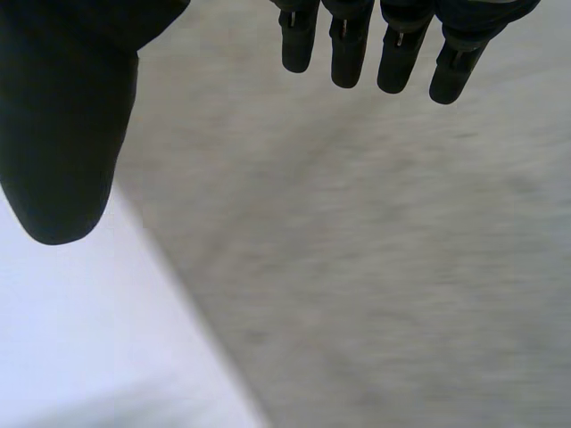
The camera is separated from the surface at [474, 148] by 58.6 cm.
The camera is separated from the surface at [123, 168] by 77.9 cm.
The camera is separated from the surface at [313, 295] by 60.0 cm.
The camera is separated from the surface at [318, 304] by 59.4 cm.
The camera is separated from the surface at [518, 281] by 52.3 cm.
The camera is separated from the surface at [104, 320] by 42.4 cm.
